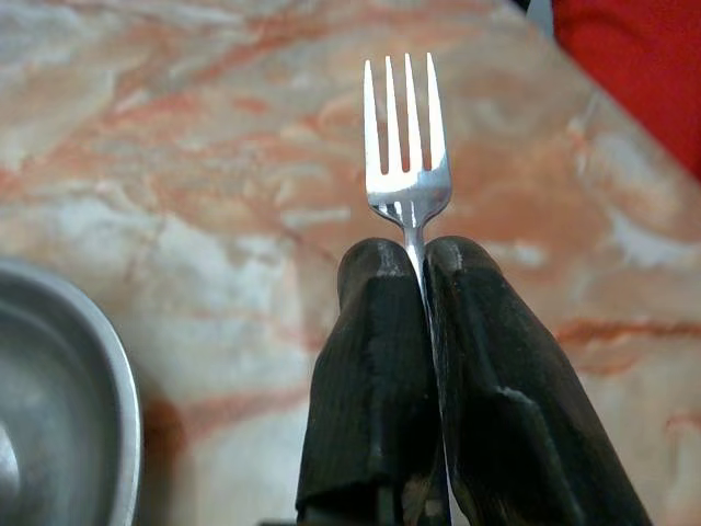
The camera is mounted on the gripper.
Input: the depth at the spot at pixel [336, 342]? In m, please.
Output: From the viewpoint of this photo, the spot at pixel [336, 342] is 0.070 m away.
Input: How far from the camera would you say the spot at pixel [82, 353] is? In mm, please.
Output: The camera sees the spot at pixel [82, 353] at a depth of 157 mm.
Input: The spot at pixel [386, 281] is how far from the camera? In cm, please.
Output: The camera sees the spot at pixel [386, 281] at a depth of 7.7 cm.
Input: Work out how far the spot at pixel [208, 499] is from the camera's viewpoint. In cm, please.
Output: The spot at pixel [208, 499] is at a depth of 15.4 cm.
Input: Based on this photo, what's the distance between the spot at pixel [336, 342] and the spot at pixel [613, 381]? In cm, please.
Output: The straight-line distance between the spot at pixel [336, 342] and the spot at pixel [613, 381] is 17.1 cm.
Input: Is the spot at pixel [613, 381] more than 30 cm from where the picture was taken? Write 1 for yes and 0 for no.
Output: 0
